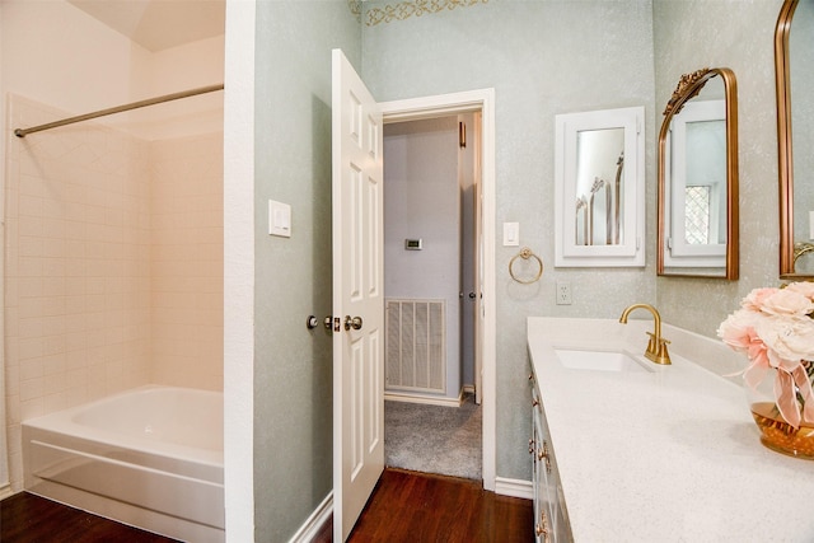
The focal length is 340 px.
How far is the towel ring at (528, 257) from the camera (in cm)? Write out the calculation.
Edge pixels: (525, 247), (525, 285)
Physical size: about 19.1 cm
Apparent size = 285 - 247 = 38 px
Distance from the camera = focal length * physical size / apparent size = 340 * 19.1 / 38 = 170.9 cm
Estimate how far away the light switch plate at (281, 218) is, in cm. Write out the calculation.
Edge pixels: (279, 201), (279, 236)
Physical size: about 12.8 cm
Apparent size = 236 - 201 = 35 px
Distance from the camera = focal length * physical size / apparent size = 340 * 12.8 / 35 = 124.3 cm
